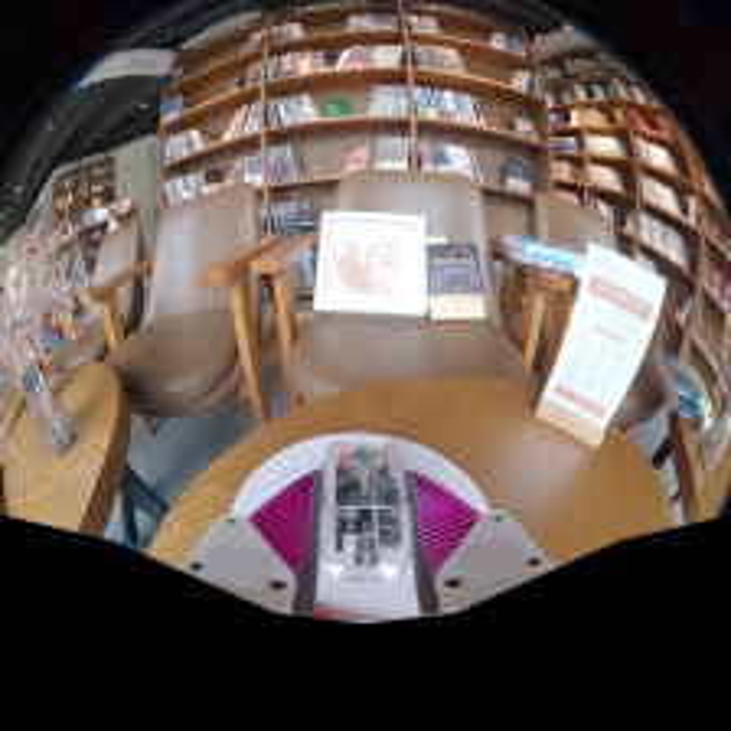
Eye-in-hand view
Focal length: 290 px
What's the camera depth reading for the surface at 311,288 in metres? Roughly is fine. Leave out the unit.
1.8

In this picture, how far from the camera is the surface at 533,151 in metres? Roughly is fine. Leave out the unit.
1.3

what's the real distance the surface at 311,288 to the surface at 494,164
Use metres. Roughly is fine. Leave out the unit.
1.6

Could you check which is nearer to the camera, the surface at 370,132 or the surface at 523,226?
surface at 370,132

